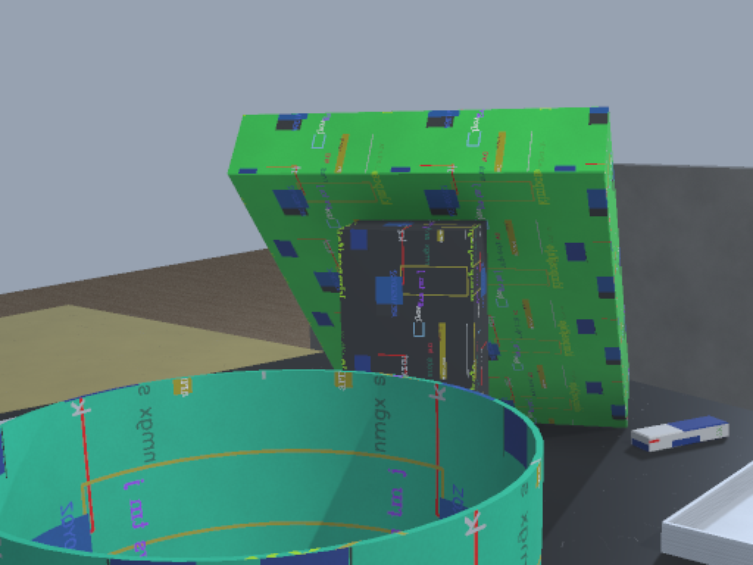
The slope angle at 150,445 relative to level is 88 deg.
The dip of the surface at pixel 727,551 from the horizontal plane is 90 deg.
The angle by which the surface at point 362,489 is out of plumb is 3 deg.
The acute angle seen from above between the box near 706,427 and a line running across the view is 25 deg.
